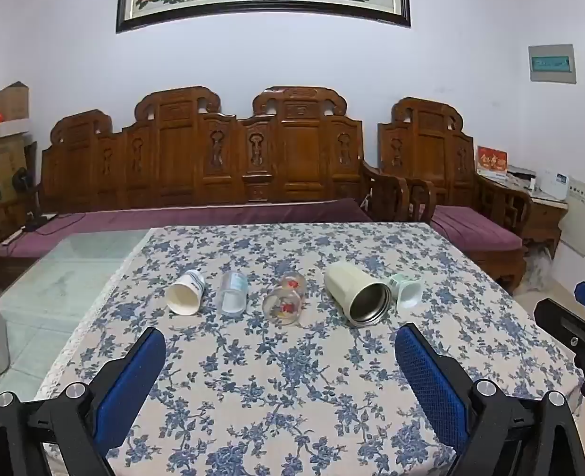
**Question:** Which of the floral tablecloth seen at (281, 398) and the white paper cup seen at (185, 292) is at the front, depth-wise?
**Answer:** the floral tablecloth

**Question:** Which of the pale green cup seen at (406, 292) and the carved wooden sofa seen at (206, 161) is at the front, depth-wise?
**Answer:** the pale green cup

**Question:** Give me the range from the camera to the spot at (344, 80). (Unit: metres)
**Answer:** 1.481 metres

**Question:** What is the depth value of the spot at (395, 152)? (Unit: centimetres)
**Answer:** 158.9 centimetres

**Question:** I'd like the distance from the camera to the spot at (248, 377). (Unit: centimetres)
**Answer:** 39.3 centimetres

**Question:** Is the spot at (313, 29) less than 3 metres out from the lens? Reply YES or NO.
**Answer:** YES

